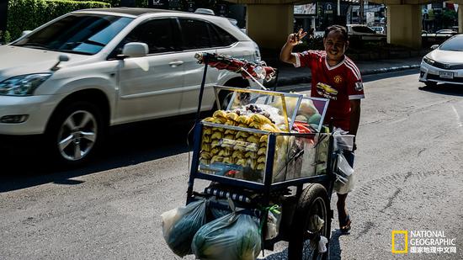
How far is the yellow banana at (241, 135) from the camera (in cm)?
376.4
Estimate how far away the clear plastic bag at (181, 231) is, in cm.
366.8
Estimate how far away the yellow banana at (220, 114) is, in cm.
390.6
